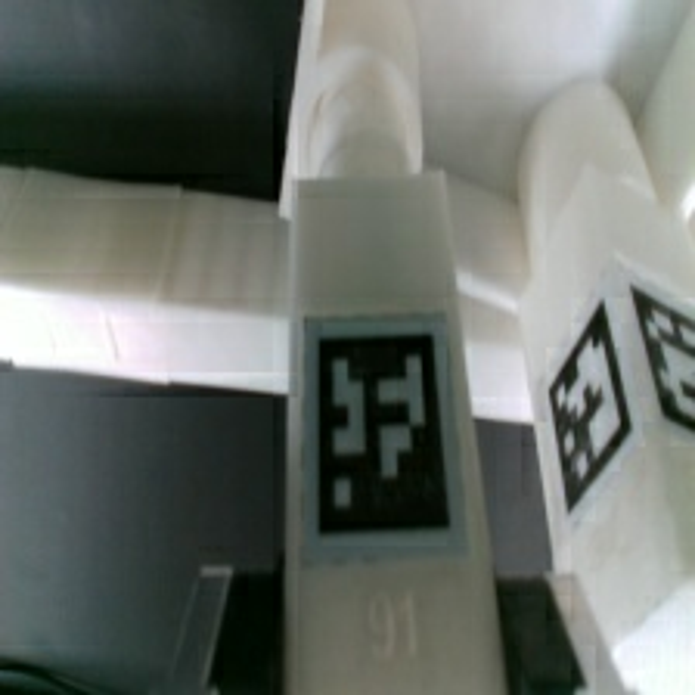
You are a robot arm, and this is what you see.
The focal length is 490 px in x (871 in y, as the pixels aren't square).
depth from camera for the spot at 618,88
13.6cm.

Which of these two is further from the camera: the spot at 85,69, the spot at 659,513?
The spot at 85,69.

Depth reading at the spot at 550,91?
13.9cm.

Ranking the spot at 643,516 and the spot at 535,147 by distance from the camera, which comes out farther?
The spot at 535,147.

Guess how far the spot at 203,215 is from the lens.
16.0cm.

